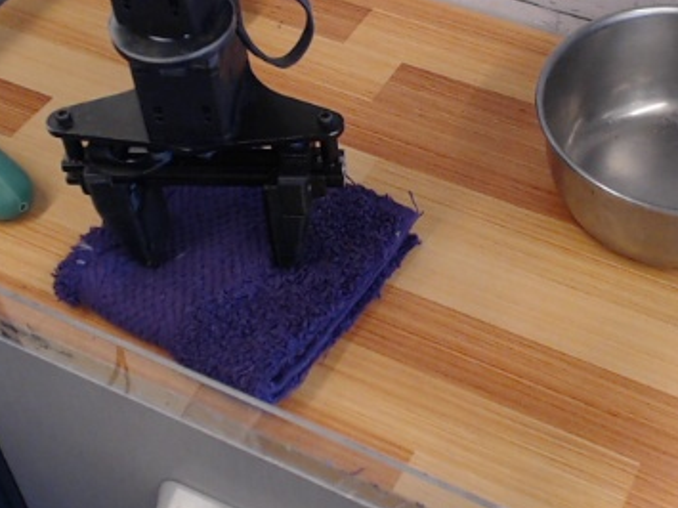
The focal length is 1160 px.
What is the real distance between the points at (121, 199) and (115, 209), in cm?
0.6
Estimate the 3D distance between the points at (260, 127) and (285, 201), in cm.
2.8
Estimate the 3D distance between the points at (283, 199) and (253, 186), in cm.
1.6
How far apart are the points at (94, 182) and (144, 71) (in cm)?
5.6
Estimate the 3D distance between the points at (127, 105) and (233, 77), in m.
0.042
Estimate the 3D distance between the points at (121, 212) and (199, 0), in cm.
9.9
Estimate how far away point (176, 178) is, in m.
0.416
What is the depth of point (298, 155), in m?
0.404
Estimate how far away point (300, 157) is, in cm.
40.4
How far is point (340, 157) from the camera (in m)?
0.413
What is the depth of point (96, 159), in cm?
41.0
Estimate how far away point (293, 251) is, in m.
0.428
